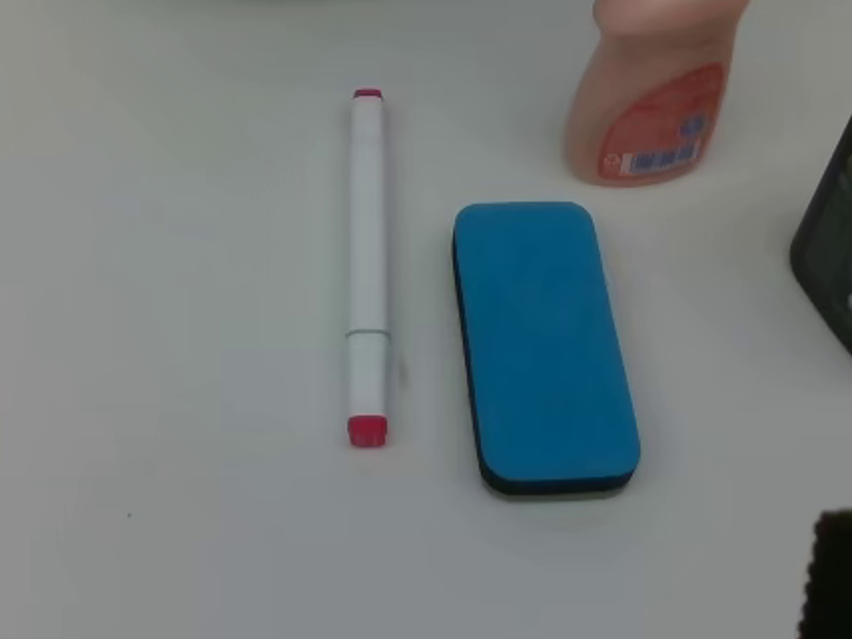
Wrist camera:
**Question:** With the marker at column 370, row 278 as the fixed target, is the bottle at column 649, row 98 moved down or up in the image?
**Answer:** down

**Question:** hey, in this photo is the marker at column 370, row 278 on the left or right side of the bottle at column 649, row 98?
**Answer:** left

